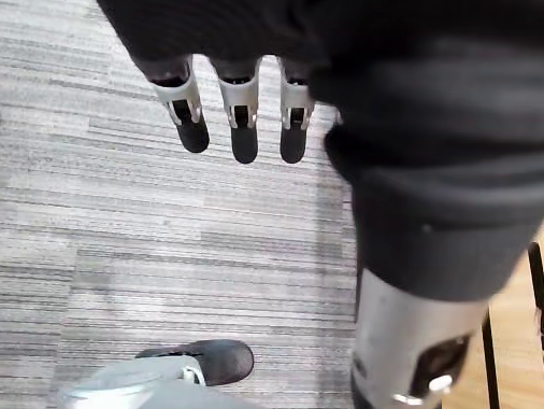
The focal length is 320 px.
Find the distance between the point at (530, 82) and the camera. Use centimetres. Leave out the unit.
5.0
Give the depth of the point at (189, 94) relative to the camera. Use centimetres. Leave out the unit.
14.7
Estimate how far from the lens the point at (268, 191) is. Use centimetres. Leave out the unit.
66.5
